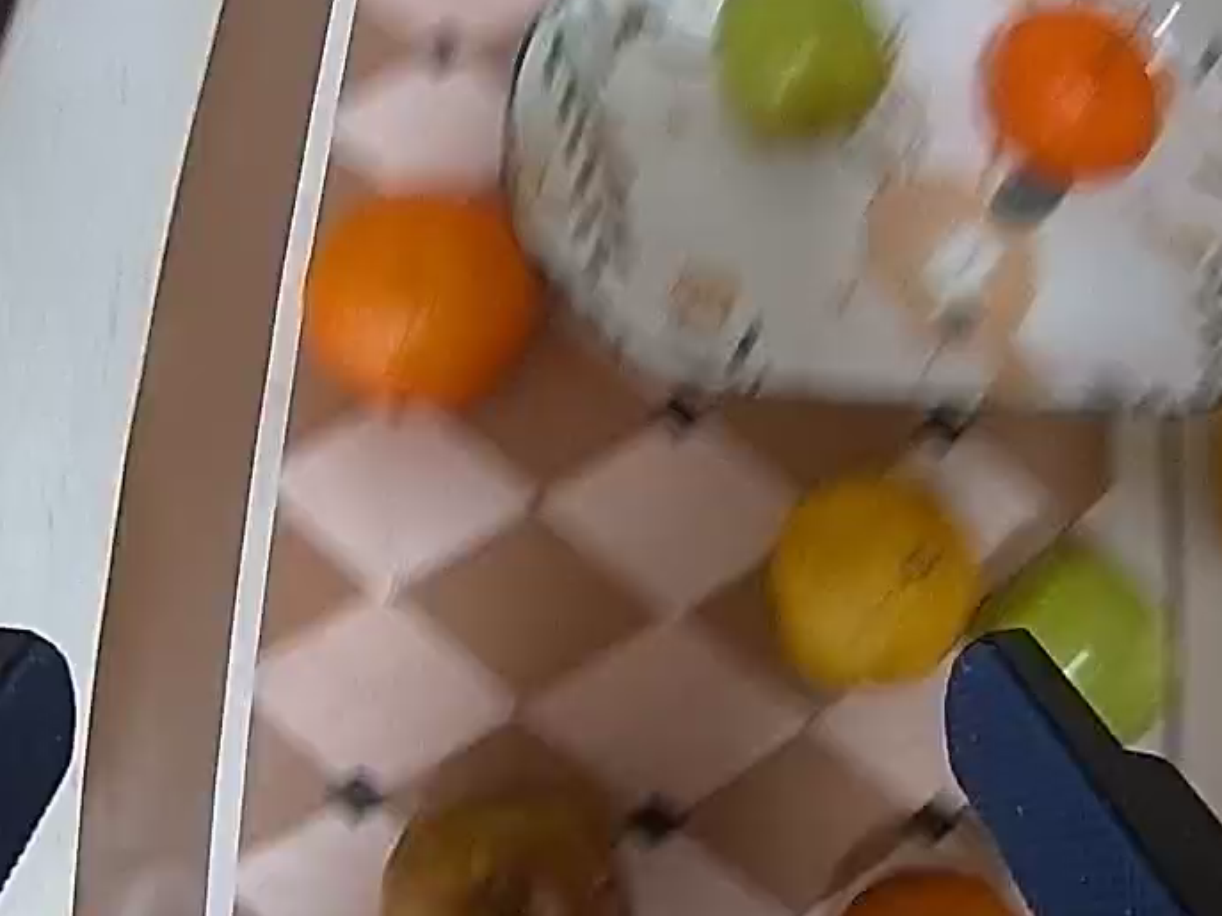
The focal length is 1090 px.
### From the camera's view, the space between the green apple @ (1075, 593) and the orange @ (422, 305) lies on which side of the green apple @ (1075, 593), right or left?
left

### When shrinking the frame from the left edge only, which survives the crop longest, the dark brown apple @ (500, 899) or the green apple @ (1075, 593)?
the green apple

